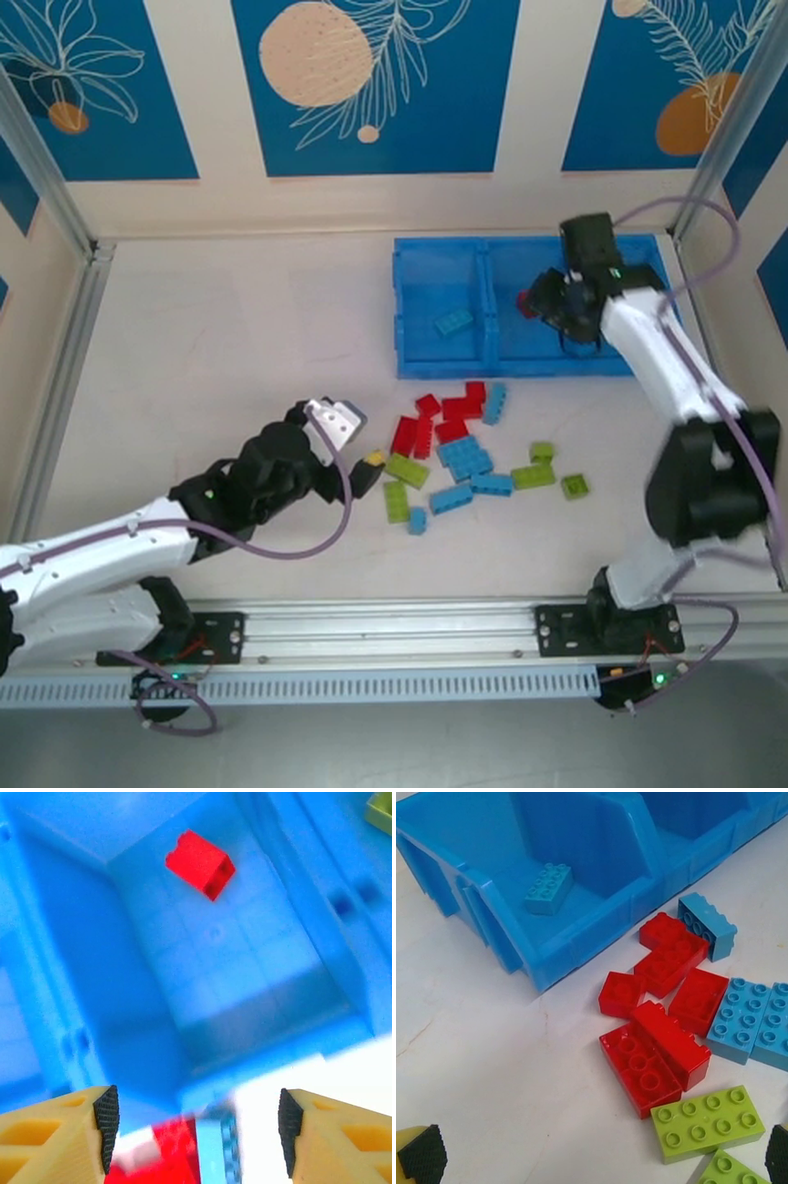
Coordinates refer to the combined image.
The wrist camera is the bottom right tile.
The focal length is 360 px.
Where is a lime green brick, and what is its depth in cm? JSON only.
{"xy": [706, 1122], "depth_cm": 22.2}
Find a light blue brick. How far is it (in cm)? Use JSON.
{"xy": [548, 888], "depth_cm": 38.7}
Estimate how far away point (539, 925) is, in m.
0.383
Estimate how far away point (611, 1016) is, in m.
0.302
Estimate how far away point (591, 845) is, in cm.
35.5
